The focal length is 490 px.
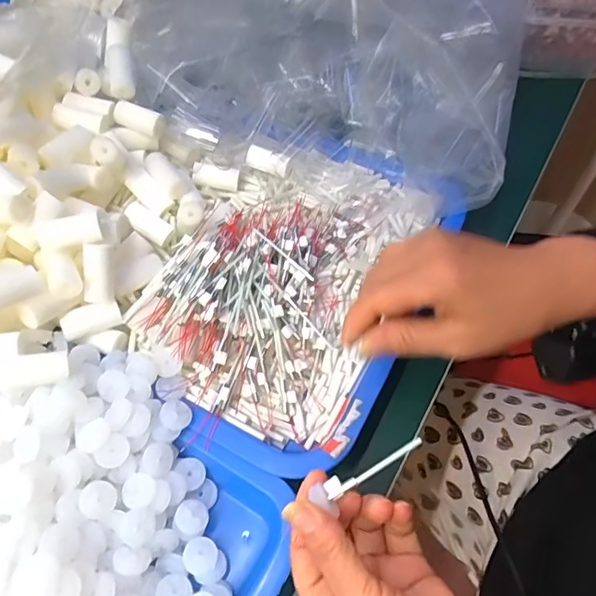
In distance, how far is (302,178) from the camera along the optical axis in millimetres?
445

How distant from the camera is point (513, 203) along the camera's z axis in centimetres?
70.9

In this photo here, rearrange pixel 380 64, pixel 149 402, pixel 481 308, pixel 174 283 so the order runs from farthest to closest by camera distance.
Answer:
pixel 380 64
pixel 174 283
pixel 149 402
pixel 481 308

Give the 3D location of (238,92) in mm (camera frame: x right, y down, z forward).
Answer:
(-57, -197, 465)

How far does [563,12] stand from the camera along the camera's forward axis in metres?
0.519

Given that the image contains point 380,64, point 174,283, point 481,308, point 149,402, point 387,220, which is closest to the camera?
point 481,308

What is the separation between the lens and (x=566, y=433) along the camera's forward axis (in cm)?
48.1

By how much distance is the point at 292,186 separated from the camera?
444mm

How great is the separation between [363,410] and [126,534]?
0.165m

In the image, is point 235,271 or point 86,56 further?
point 86,56

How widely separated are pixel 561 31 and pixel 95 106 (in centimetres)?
49.8

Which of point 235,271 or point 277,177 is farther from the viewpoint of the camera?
point 277,177

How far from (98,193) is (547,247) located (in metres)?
0.332

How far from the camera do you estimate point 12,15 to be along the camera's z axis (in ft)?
1.270

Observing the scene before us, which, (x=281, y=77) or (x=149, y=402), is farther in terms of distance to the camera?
(x=281, y=77)

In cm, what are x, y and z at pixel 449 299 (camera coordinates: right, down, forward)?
(8.5, 0.1, 27.3)

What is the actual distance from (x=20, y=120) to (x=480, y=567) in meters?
0.588

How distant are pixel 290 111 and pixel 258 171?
0.074m

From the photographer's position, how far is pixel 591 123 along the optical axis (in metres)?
1.197

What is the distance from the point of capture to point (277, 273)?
0.375 metres

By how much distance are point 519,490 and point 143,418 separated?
0.365 m

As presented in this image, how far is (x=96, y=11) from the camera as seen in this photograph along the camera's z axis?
20.90 inches

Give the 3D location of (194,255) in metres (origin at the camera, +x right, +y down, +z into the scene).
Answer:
(-0.080, -0.033, 0.375)
